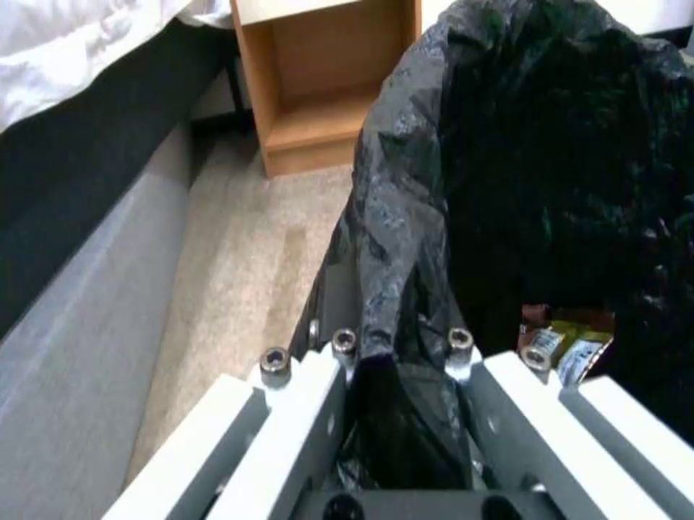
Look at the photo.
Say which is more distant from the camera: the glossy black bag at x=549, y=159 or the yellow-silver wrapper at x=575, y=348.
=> the yellow-silver wrapper
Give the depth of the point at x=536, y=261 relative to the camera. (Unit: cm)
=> ~22 cm
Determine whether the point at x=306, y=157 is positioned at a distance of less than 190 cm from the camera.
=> yes
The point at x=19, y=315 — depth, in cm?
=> ~34 cm
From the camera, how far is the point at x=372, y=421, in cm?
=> ~9 cm
